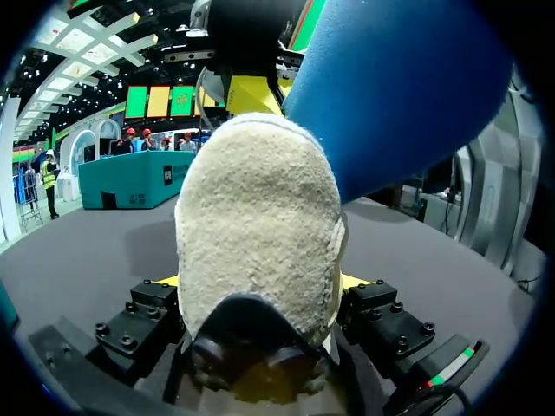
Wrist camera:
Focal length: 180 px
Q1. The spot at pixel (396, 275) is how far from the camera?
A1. 15.7 cm

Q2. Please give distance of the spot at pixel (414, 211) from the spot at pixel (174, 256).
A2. 240.7 cm

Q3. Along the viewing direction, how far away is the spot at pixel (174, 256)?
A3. 19.5 cm

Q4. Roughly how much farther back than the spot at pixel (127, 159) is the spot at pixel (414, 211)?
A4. 139.5 cm

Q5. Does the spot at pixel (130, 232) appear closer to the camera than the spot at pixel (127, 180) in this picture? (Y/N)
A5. Y

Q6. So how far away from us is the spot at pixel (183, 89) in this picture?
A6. 355.0 cm

